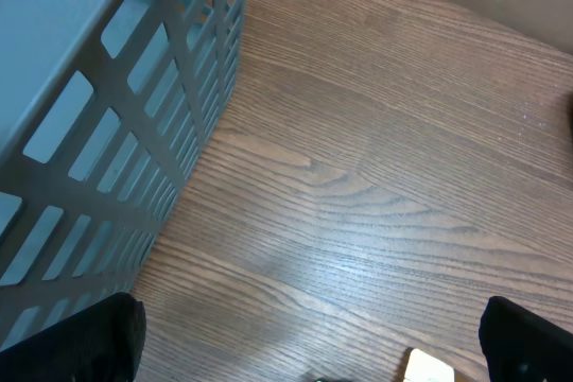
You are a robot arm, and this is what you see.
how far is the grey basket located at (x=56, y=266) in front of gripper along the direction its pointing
1.5 in

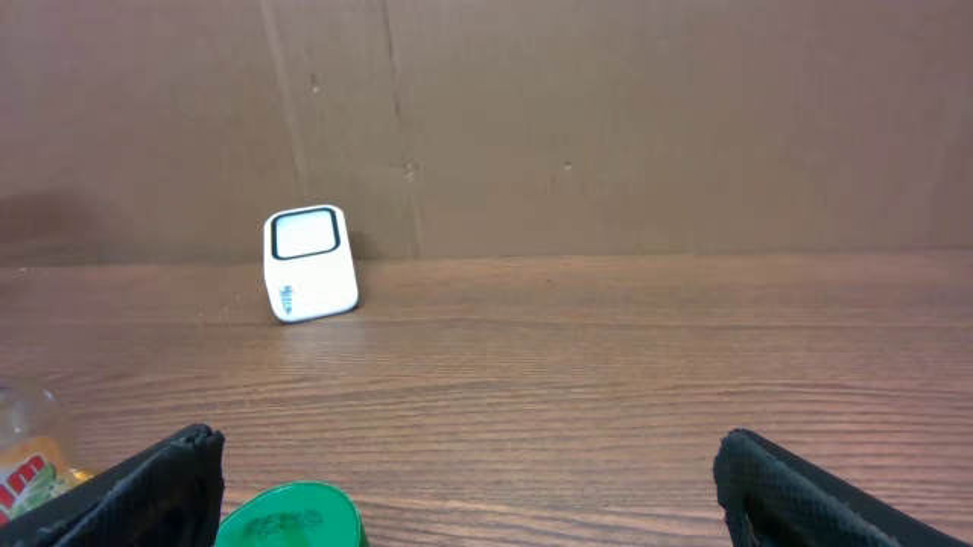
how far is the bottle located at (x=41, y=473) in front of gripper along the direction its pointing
3.7 in

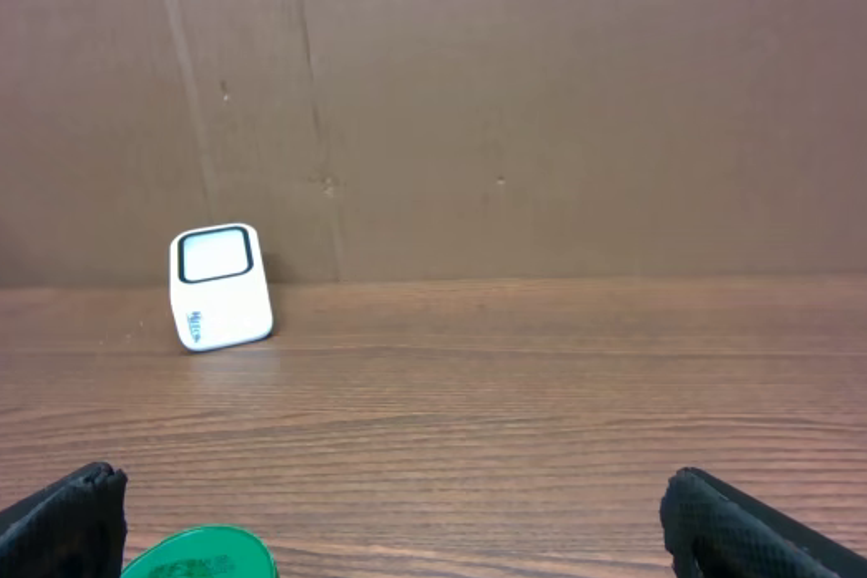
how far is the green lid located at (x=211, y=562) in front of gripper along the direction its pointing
2.9 in

